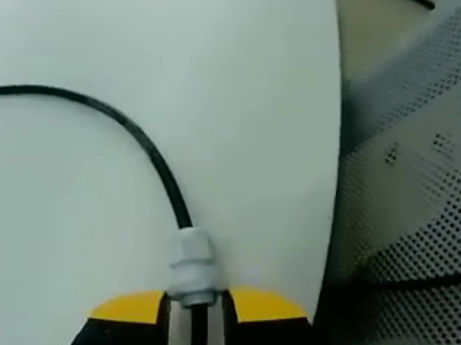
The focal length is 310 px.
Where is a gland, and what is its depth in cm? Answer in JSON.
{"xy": [194, 270], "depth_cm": 11.5}
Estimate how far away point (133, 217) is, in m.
0.158
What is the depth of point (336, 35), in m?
0.236
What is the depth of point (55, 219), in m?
0.156
